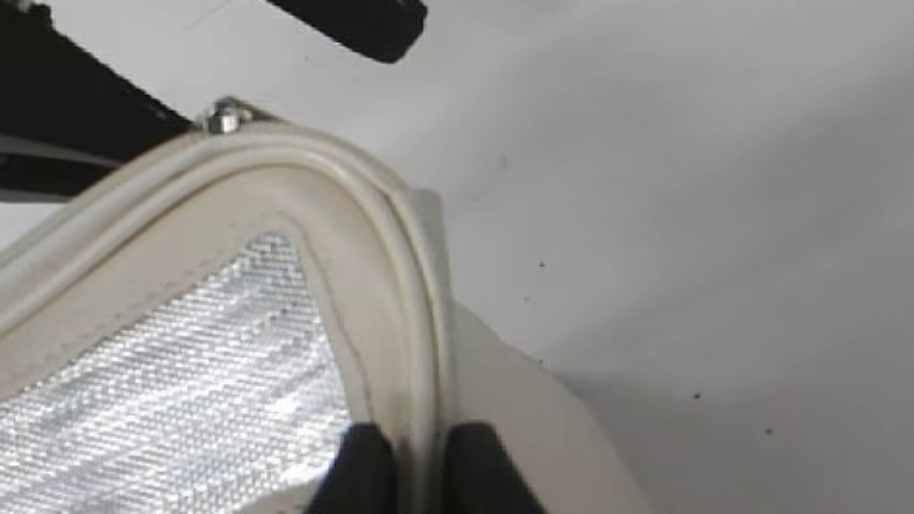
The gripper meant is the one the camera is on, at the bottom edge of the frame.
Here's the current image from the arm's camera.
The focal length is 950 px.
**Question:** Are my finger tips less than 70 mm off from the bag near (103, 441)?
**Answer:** yes

